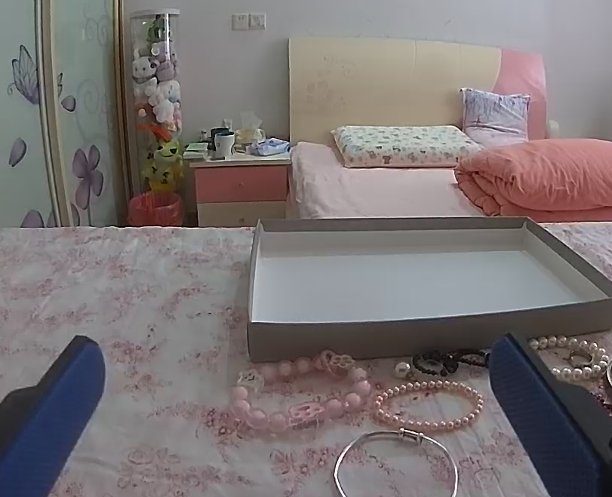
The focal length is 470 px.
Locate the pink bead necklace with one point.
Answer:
(302,403)

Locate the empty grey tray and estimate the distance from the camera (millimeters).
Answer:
(422,320), 322 millimeters

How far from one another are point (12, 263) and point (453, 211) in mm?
1362

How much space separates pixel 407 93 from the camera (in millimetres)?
2279

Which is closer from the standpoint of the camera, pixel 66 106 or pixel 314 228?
pixel 314 228

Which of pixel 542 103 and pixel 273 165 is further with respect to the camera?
pixel 542 103

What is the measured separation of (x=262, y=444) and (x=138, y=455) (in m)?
0.074

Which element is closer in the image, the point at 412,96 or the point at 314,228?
the point at 314,228

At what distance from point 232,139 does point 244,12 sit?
2.211 ft

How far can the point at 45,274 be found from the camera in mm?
442

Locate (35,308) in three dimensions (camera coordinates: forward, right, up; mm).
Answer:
(378, -251, -60)

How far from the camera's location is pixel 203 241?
1.752ft

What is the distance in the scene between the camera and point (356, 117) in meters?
2.302

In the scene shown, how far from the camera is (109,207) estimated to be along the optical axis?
2101mm

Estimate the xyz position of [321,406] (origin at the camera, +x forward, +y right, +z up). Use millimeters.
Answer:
(275, 9, -98)

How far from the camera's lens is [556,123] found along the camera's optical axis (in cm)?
244.6

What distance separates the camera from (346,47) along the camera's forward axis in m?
2.181

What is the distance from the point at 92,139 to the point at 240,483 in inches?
76.43

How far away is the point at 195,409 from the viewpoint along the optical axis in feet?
0.923
